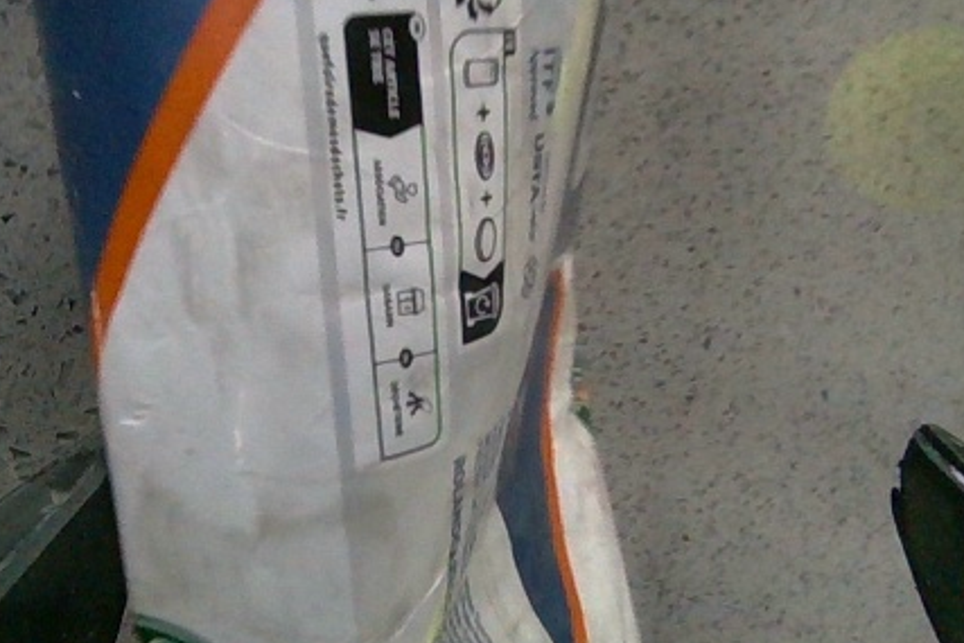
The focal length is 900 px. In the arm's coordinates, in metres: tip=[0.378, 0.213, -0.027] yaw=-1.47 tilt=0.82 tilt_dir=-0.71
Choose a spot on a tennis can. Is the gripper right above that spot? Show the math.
Tennis can: pixel (319, 258)
Where the gripper would land: (246, 377)
Offset right in the image ~ -0.033 m (as if seen from straight overhead; perspective puts the point's pixel right of the landing spot)
Offset up in the image ~ 0.021 m
Image right, in the arm's axes = (cos(yaw), sin(yaw)) = (cos(-1.47), sin(-1.47)) = (0.101, -0.995)
Image up, in the arm's axes = (-sin(yaw), cos(yaw)) = (0.995, 0.101)
Move = offset right * image right + offset up * image up = -0.033 * (0.101, -0.995) + 0.021 * (0.995, 0.101) = (0.018, 0.035) m
New position = tip + move = (0.378, 0.213) + (0.018, 0.035) = (0.396, 0.248) m
Length of the move = sqrt(0.018**2 + 0.035**2) = 0.039 m
Lined up (within 0.02 m)? 0.039 >= 0.02, so no
